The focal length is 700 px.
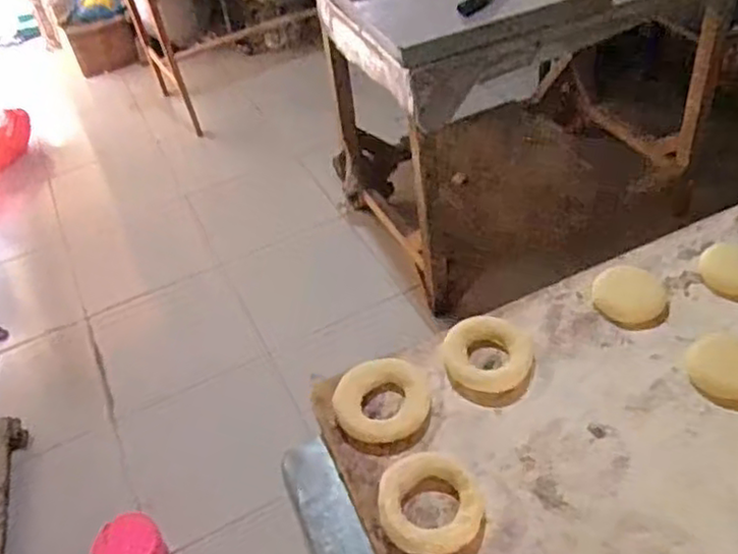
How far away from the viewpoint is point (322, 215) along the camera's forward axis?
2.41 meters

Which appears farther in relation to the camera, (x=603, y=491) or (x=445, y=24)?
(x=445, y=24)

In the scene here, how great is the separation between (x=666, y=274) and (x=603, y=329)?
90 mm

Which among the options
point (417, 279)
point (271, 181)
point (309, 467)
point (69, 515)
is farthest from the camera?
point (271, 181)

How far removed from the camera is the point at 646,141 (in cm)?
200.2

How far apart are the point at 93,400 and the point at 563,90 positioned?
5.552ft

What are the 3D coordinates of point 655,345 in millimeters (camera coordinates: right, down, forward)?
(237, 57, 575)

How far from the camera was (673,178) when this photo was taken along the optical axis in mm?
1958

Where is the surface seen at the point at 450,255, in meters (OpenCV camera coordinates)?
(0.202, -0.054, 1.737)

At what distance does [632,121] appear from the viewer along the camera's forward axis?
2013 mm

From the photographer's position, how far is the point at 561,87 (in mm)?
2275

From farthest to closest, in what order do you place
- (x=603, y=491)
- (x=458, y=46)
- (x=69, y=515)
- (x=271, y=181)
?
(x=271, y=181), (x=69, y=515), (x=458, y=46), (x=603, y=491)

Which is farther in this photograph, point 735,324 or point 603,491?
point 735,324

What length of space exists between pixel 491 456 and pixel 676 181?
168.1cm

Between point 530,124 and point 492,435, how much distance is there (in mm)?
1974

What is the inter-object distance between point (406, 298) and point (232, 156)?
120.8 cm

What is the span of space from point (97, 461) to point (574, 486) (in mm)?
1456

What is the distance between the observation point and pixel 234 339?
1.93m

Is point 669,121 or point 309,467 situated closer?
point 309,467

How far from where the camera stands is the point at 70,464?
168.8cm

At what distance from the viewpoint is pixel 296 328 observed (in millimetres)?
1929

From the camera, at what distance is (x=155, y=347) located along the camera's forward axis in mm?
1941

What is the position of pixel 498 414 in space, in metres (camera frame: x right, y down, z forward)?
(0.101, 0.108, 0.549)
